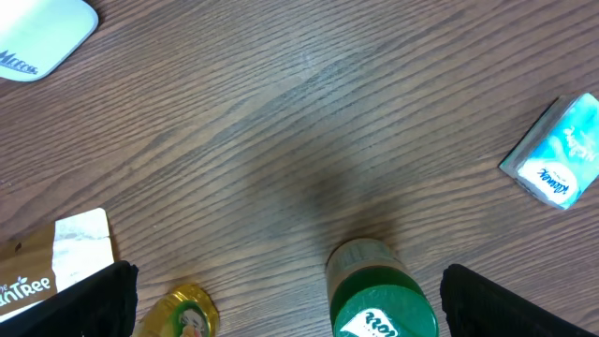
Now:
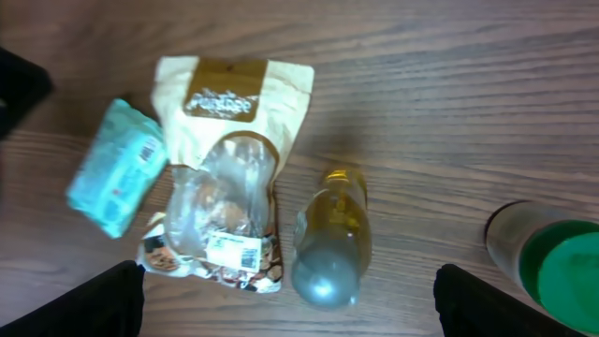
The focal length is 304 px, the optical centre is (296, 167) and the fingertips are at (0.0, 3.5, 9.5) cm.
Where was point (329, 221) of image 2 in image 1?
out of view
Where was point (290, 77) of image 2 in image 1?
[82, 229]
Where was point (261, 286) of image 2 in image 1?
out of view
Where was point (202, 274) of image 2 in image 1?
out of view
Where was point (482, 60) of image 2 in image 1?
[244, 136]
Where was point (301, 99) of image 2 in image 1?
[102, 245]
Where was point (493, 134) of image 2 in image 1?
[288, 196]
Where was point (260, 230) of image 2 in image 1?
out of view
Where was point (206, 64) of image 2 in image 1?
out of view
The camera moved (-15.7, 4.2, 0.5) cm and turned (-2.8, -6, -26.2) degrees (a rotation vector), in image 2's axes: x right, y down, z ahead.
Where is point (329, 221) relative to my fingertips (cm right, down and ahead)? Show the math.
Match in image 1: out of view, so can't triangulate
Depth by eye ≈ 14.6 cm
Right of the camera = (x - centre x) × depth / focal length = (329 - 296) × 14.6 / 304 = 1.6 cm
Down from the camera = (y - centre y) × depth / focal length = (221 - 167) × 14.6 / 304 = 2.6 cm
Offset = (right, down, depth) - fingertips = (1.6, 2.6, 14.6) - (0.0, 3.5, 9.5) = (1.6, -0.9, 5.1) cm
Between the fingers? no
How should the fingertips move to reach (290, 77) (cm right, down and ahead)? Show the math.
Match in image 1: (82, 229)
Lens distortion: small
With the camera's turn undone = (82, 229) rotated by (2.8, 6, 26.2) degrees = (124, 124)
Parallax in x = 124 - 290 = -166 px
Pixels from centre = 124 - 296 = -172 px
Depth = (focal length × move right - pixels from centre × move ahead) / parallax = (304 × (-15.7) - (-172) × 0.5) / (-166) = (-4772.8 - (-86)) / (-166) = -4686.8 / (-166) = 28.2 cm
Right of the camera = (x - centre x) × depth / focal length = (290 - 296) × 28.2 / 304 = -0.6 cm
Down from the camera = (y - centre y) × depth / focal length = (77 - 167) × 28.2 / 304 = -8.3 cm
Offset = (right, down, depth) - fingertips = (-0.6, -8.3, 28.2) - (0.0, 3.5, 9.5) = (-0.6, -11.8, 18.7) cm
Between the fingers? no
